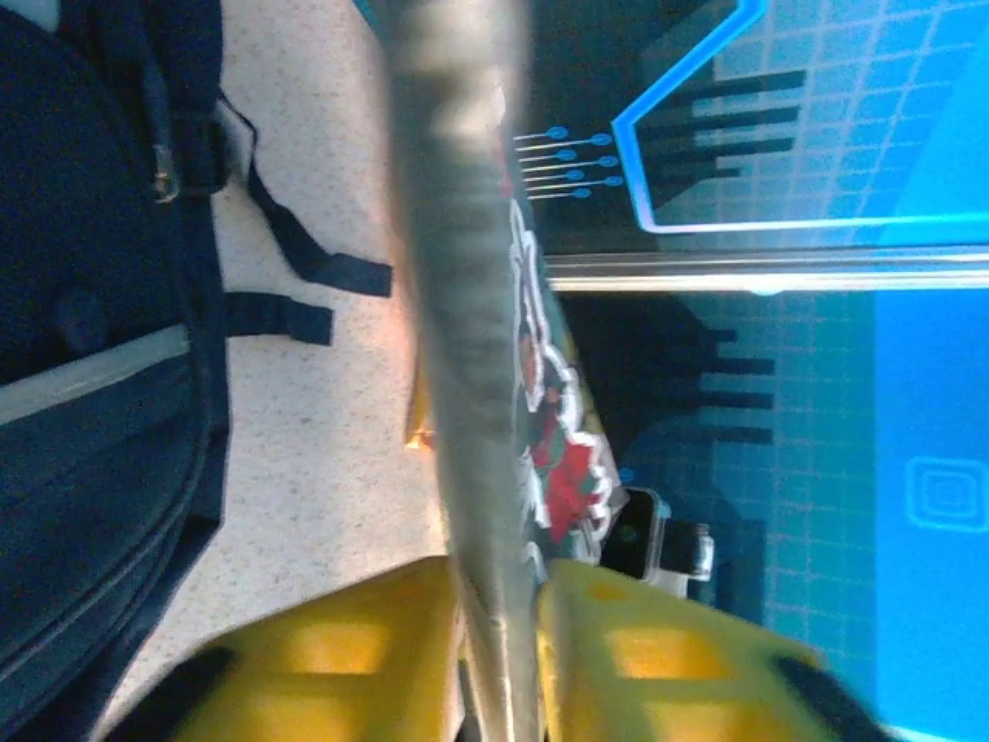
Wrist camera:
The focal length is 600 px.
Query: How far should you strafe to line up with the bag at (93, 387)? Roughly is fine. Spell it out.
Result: left twelve centimetres
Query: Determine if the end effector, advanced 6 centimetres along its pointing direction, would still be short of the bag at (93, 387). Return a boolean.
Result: true
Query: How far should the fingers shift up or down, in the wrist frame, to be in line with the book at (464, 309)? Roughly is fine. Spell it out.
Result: up four centimetres
